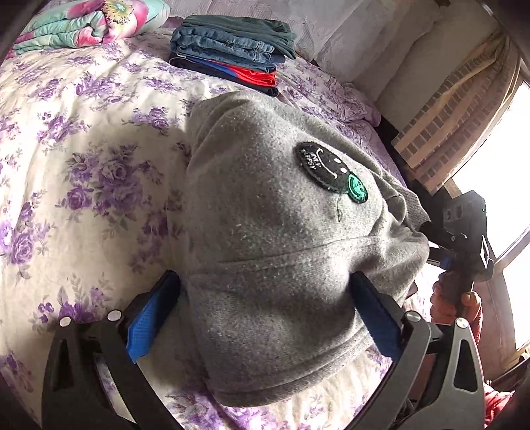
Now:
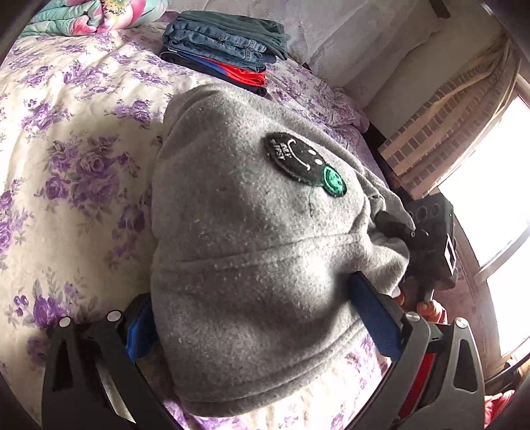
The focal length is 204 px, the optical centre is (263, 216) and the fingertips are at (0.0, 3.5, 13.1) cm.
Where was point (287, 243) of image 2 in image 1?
[319, 245]
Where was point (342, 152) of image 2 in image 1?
[361, 155]
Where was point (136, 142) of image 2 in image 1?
[156, 149]
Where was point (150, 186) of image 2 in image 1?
[174, 192]
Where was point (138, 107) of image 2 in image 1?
[155, 114]
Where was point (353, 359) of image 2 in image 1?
[374, 352]
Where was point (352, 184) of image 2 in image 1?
[372, 190]
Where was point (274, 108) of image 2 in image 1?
[297, 115]
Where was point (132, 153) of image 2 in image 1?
[153, 161]
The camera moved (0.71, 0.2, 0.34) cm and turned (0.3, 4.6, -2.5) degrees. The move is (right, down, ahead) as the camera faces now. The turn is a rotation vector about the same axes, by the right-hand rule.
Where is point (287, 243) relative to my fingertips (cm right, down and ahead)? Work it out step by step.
Match in image 1: (319, 245)
Lens distortion: too large to triangulate
Estimated depth ≈ 7.8 cm
Right of the camera = (x − centre x) × depth ÷ focal length = (287 − 263) × 7.8 ÷ 204 = 0.9 cm
Down from the camera = (y − centre y) × depth ÷ focal length = (243 − 216) × 7.8 ÷ 204 = 1.0 cm
Offset = (right, down, depth) − fingertips = (0.9, 1.0, 7.8) − (0.0, 3.5, 13.1) = (0.9, -2.5, -5.3) cm
Is that point where the fingertips would close? no
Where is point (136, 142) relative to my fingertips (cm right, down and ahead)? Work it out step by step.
Match in image 1: (156, 149)
Lens distortion: too large to triangulate
Estimated depth ≈ 13.2 cm
Right of the camera ≈ -10.1 cm
Down from the camera ≈ -5.9 cm
Offset = (right, down, depth) − fingertips = (-10.1, -5.9, 13.2) − (0.0, 3.5, 13.1) = (-10.1, -9.4, 0.1) cm
Is that point where the fingertips would close? no
